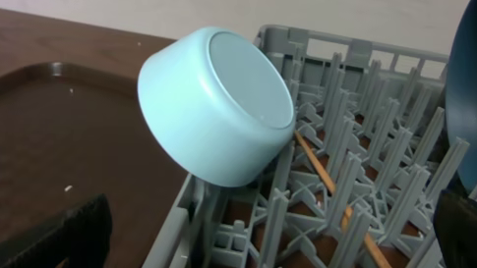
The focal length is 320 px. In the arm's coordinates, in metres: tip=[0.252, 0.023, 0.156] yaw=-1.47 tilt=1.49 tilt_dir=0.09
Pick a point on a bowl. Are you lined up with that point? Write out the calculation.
Bowl: at (222, 108)
Spot straight below the gripper: below the image
Offset right in the image ≈ -0.027 m
Offset up in the image ≈ 0.090 m
Image right, in the arm's axes = (cos(yaw), sin(yaw)) = (cos(-1.47), sin(-1.47)) = (0.101, -0.995)
Image up, in the arm's axes = (-sin(yaw), cos(yaw)) = (0.995, 0.101)
Move = offset right × image right + offset up × image up = -0.027 × (0.101, -0.995) + 0.090 × (0.995, 0.101) = (0.087, 0.036) m
Target = tip + move = (0.252, 0.023) + (0.087, 0.036) = (0.339, 0.059) m
Distance to move = √(0.087² + 0.036²) = 0.094 m
Lined up (within 0.02 m)? 0.094 ≥ 0.02, so no
